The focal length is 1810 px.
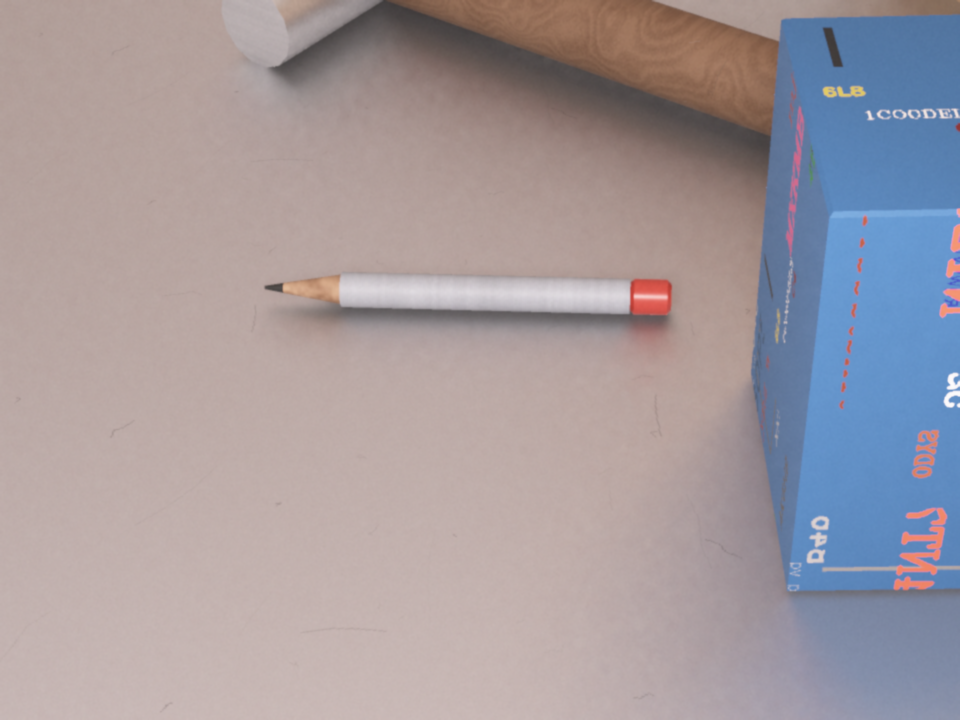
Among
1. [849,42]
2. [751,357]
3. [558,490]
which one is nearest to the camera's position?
[849,42]

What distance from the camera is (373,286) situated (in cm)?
44.2

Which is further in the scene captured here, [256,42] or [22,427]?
[256,42]

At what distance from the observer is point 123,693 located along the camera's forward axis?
13.97 inches

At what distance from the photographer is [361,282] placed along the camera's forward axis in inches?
17.41

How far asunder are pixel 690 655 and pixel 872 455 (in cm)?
5.4

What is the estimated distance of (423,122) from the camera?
51.3 centimetres

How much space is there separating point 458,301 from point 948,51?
0.139 meters

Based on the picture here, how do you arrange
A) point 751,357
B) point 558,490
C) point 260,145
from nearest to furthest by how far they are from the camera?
point 558,490, point 751,357, point 260,145

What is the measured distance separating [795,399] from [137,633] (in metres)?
0.140

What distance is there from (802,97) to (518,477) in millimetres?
109

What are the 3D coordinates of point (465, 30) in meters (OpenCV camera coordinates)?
(-0.004, -0.101, 0.553)

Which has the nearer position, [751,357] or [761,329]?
[761,329]

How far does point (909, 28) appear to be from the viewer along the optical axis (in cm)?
35.9

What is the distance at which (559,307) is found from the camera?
44.0 cm

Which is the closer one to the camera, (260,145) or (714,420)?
(714,420)

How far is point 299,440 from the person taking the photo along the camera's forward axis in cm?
41.1

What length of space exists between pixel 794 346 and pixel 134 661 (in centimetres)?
14.5

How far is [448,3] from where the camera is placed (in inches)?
21.23

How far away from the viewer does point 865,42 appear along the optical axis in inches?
13.97

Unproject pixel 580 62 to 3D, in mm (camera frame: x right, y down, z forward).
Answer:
(29, -85, 520)

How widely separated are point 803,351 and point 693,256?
0.396 feet

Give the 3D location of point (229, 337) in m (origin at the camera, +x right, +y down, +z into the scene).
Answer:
(-0.061, -0.005, 0.440)
